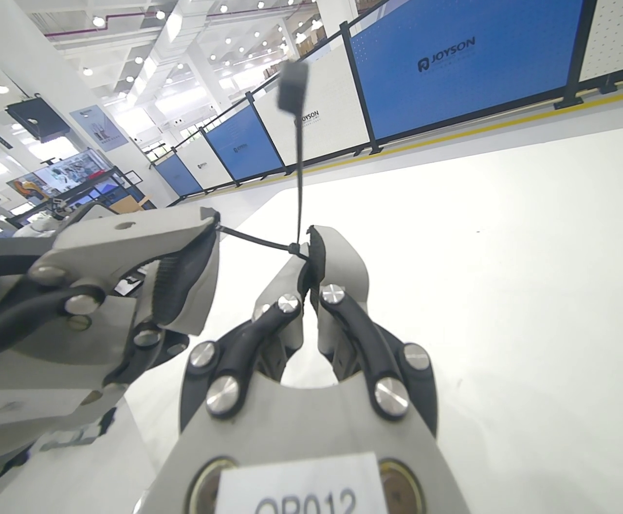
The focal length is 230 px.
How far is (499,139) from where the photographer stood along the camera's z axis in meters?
1.51

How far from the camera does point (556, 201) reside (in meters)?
0.25

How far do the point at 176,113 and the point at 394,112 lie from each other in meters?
5.76

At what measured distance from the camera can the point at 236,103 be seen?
274.4cm

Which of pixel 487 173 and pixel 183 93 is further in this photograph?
pixel 183 93

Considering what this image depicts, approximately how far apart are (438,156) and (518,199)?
168.5 cm

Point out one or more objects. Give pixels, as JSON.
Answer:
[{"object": "zip tie", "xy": [301, 193]}]

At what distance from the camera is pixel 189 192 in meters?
4.51

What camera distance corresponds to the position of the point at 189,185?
4310mm

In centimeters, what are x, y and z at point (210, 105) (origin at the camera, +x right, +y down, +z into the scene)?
(-269.2, -363.4, 558.9)

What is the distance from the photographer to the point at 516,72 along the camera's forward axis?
5.067 ft

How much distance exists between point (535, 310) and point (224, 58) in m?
7.25

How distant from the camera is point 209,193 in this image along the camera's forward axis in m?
4.13

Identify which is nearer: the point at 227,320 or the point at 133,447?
the point at 227,320

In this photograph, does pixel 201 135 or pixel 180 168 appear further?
pixel 180 168

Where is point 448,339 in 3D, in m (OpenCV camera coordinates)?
(0.116, 0.081, 0.191)

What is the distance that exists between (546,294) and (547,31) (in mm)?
2214

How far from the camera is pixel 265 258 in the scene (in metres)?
0.42
